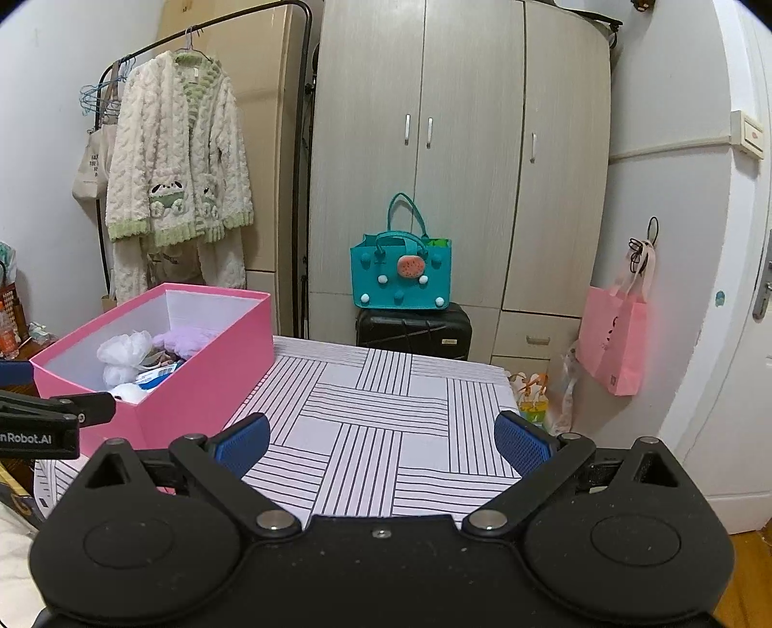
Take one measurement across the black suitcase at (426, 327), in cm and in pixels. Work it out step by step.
True span ≈ 34.7 cm
Endpoints: (357, 318), (471, 333)
Apparent span = √((471 − 357)² + (333 − 318)²) = 115 px
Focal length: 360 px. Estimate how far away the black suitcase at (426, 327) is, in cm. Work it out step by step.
Distance from the camera = focal length × true span / apparent span = 360 × 34.7 / 115 = 108.6 cm
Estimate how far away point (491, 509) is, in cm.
5.9
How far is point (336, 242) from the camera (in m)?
1.188
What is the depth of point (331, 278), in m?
1.241
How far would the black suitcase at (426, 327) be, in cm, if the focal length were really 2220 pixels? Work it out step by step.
Distance from the camera = focal length × true span / apparent span = 2220 × 34.7 / 115 = 669.9 cm
